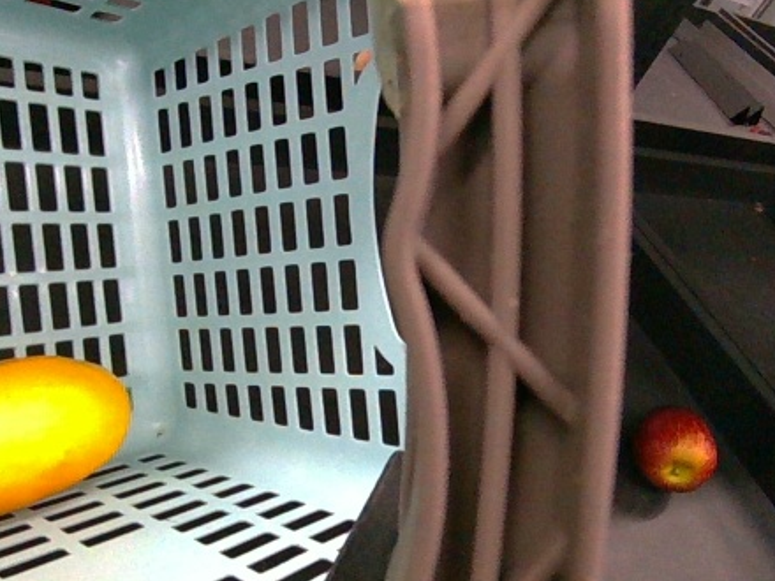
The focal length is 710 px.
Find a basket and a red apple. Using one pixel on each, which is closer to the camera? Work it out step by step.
Basket: at (87, 125), depth ≈ 33.1 cm
Red apple: at (673, 442), depth ≈ 69.9 cm
Comparison: 33.1 < 69.9
Closer to the camera: basket
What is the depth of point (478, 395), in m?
0.068
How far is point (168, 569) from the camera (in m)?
0.237
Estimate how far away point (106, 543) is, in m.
0.251
